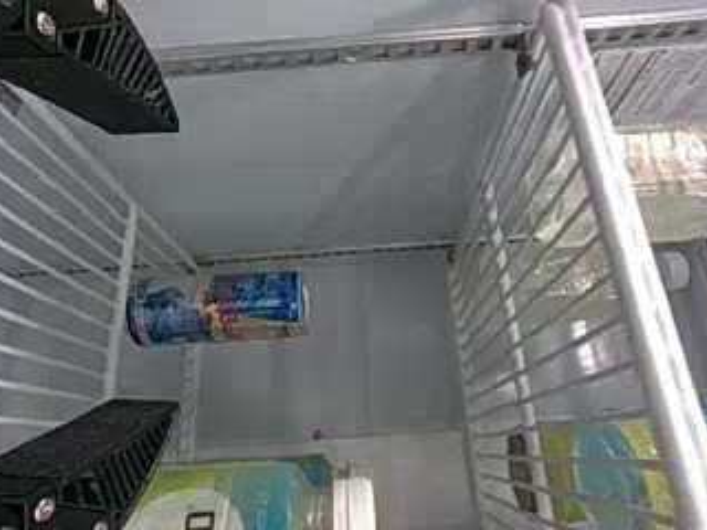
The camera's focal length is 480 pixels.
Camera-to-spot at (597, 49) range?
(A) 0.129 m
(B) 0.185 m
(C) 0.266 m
C
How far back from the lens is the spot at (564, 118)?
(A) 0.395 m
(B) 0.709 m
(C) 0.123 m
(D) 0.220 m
D
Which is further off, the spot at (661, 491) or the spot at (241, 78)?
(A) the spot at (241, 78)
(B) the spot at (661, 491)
A
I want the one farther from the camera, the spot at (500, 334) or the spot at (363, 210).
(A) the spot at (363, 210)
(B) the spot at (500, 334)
A
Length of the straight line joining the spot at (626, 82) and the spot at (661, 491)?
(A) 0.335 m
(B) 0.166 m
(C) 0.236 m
C
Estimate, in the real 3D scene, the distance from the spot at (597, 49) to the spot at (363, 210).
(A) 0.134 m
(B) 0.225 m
B
